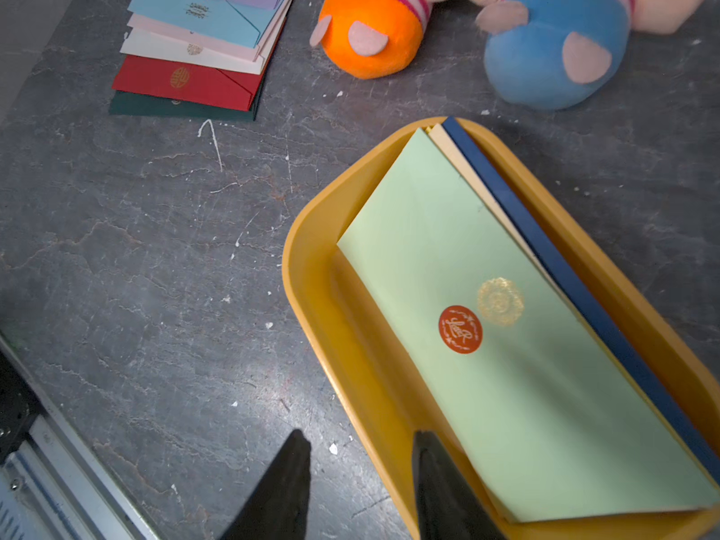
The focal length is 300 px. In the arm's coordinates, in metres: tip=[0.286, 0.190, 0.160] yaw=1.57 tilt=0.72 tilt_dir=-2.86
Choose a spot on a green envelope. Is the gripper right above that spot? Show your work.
Green envelope: at (487, 375)
Going straight down, the gripper lands at: (411, 384)
Offset right in the picture ≈ 0.050 m
Offset up in the picture ≈ 0.011 m
Picture right, in the arm's axes = (cos(yaw), sin(yaw)) = (cos(1.57), sin(1.57)) = (0.001, 1.000)
Picture up, in the arm's axes = (-sin(yaw), cos(yaw)) = (-1.000, 0.001)
Move = offset right × picture right + offset up × picture up = 0.050 × (0.001, 1.000) + 0.011 × (-1.000, 0.001) = (-0.011, 0.050) m
New position = tip + move = (0.286, 0.190) + (-0.011, 0.050) = (0.275, 0.240) m
Distance to move = √((-0.011)² + 0.050²) = 0.051 m
Lined up (within 0.02 m)? 0.051 ≥ 0.02, so no
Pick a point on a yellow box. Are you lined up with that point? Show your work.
Yellow box: at (309, 299)
Going straight down, the gripper lands at: (411, 384)
Offset right in the picture ≈ -0.065 m
Offset up in the picture ≈ 0.056 m
Picture right, in the arm's axes = (cos(yaw), sin(yaw)) = (cos(1.57), sin(1.57)) = (0.001, 1.000)
Picture up, in the arm's axes = (-sin(yaw), cos(yaw)) = (-1.000, 0.001)
Move = offset right × picture right + offset up × picture up = -0.065 × (0.001, 1.000) + 0.056 × (-1.000, 0.001) = (-0.056, -0.065) m
New position = tip + move = (0.286, 0.190) + (-0.056, -0.065) = (0.230, 0.125) m
Distance to move = √((-0.056)² + (-0.065)²) = 0.086 m
Lined up (within 0.02 m)? 0.086 ≥ 0.02, so no
